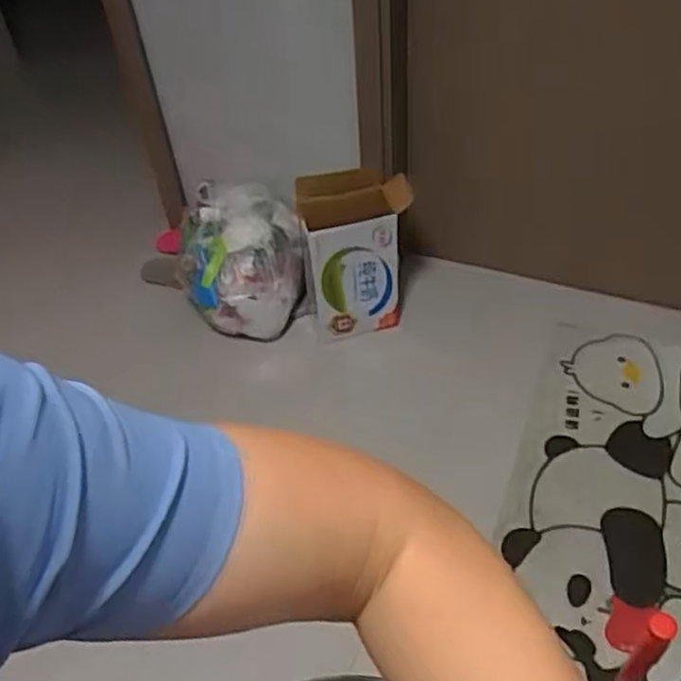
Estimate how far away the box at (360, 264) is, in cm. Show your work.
Edges: (351, 169), (351, 336)
Real span ~ 37.2 cm
Span in pixels = 336 - 169 = 167 px
Focal length ~ 730 px
Distance = focal length * real span / span in pixels = 730 * 37.2 / 167 = 162.6 cm
